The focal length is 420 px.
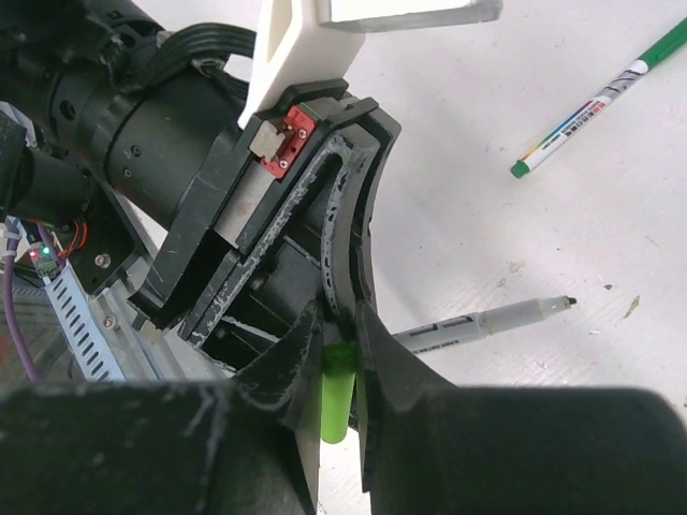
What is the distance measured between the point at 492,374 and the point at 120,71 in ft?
0.804

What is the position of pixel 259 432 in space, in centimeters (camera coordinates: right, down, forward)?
(-0.9, 1.9, 4.5)

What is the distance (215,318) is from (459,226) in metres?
0.190

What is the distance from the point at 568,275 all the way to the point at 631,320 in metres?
0.042

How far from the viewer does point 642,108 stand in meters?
0.259

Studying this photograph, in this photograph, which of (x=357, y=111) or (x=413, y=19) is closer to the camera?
(x=413, y=19)

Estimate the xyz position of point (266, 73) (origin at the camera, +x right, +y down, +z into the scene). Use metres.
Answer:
(-0.019, -0.045, 0.100)

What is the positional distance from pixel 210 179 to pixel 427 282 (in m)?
0.194

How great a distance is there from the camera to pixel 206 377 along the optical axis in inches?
12.95

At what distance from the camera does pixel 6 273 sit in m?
0.410

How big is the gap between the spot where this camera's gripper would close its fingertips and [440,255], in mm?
151

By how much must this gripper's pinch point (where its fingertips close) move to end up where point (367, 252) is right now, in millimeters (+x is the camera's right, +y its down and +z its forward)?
(11, -21, 20)

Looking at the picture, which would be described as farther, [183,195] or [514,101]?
[514,101]

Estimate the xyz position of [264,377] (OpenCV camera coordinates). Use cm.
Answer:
(-1.6, 2.3, 8.1)

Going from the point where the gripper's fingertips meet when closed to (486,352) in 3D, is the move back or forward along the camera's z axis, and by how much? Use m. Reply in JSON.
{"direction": "forward", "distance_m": 0.113}

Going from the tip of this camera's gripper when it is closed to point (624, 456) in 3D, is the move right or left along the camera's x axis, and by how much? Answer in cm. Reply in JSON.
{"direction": "right", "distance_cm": 2.2}

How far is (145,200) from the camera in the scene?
0.457 feet

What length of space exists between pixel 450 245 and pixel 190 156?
196 mm

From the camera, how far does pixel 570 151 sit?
0.268 m

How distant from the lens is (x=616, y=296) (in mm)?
245

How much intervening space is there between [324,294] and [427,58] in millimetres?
247

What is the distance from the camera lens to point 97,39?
0.418 ft

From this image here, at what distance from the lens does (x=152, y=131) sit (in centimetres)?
12.9

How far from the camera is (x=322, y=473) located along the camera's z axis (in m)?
0.282

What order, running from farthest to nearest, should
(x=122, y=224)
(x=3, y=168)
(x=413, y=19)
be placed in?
(x=122, y=224), (x=3, y=168), (x=413, y=19)

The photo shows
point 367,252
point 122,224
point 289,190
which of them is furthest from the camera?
point 122,224

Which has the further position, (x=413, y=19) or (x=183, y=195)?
(x=183, y=195)
